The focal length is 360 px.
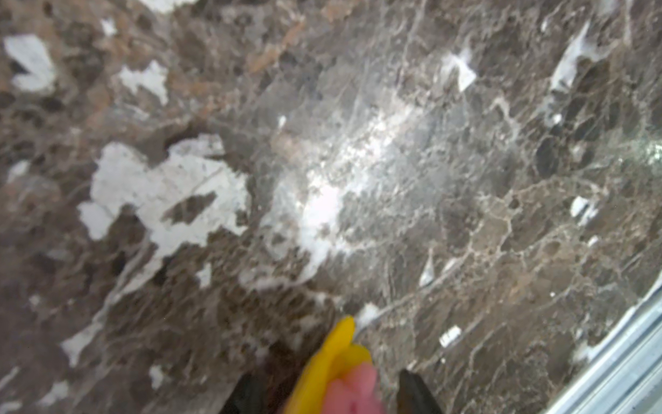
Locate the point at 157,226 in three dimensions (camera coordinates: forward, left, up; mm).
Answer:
(83, 39, -4)

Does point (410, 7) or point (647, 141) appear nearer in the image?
point (410, 7)

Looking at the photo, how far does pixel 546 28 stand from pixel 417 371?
11.0cm

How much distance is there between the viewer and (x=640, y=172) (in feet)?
0.451

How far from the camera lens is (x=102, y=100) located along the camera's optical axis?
0.232 ft

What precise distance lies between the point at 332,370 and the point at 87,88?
0.262ft

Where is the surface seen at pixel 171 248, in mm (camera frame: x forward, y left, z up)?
(85, 37, -9)

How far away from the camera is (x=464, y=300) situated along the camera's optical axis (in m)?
0.127

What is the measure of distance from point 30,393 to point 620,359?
23.6 centimetres

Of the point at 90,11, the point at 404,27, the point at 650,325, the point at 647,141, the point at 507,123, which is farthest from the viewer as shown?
the point at 650,325

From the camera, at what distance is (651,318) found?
179 millimetres

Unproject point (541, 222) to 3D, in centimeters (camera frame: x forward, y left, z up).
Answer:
(12.7, -7.4, -0.5)

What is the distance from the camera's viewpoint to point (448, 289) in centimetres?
12.2

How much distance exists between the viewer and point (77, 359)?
3.41 inches

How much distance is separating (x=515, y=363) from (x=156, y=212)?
0.146 metres

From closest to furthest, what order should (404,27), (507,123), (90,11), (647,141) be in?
(90,11), (404,27), (507,123), (647,141)

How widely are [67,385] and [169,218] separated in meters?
0.045

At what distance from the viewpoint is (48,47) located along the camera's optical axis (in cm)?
6.5

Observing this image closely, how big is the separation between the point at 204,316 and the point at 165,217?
0.089 feet

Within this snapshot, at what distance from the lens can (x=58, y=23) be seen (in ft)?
0.211

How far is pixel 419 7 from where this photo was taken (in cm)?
8.6

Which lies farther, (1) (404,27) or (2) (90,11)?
(1) (404,27)

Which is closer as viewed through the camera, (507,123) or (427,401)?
(427,401)
